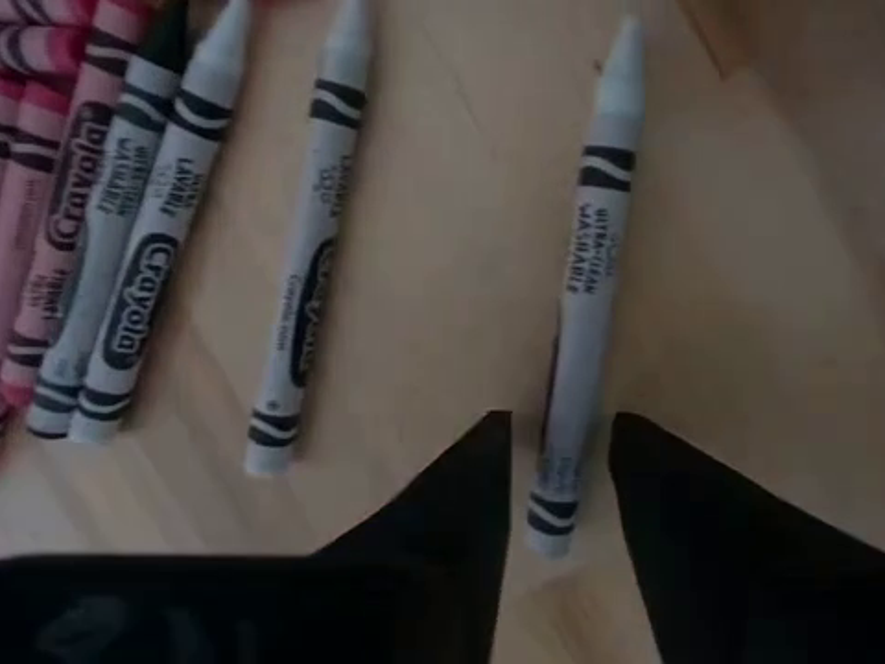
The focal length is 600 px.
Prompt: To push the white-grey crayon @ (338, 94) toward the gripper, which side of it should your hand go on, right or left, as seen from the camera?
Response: Left

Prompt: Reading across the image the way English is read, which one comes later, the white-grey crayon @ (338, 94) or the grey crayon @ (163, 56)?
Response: The white-grey crayon

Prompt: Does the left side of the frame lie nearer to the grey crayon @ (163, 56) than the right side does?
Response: Yes

